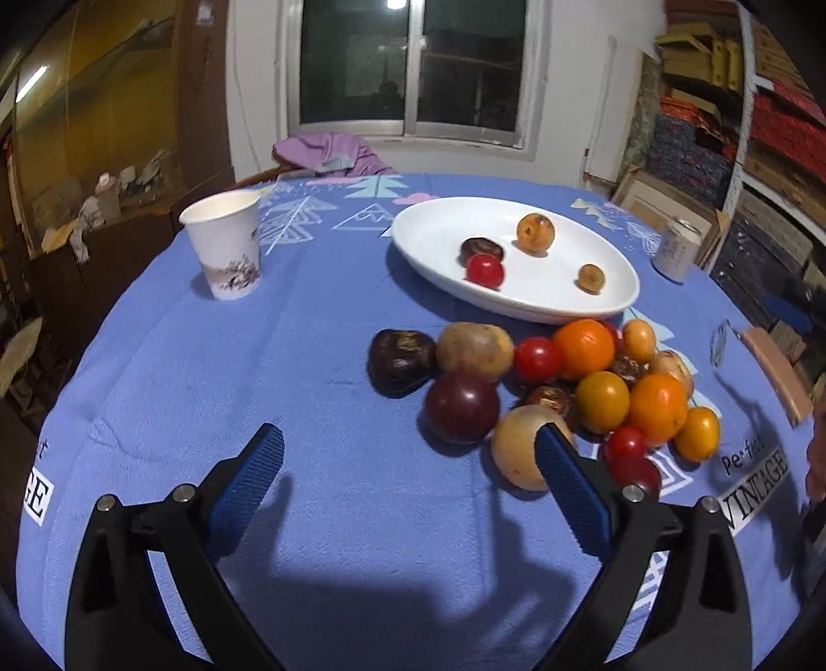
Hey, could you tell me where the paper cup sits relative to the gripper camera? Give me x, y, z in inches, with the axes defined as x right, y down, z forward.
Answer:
(-5.6, -3.5, 8.0)
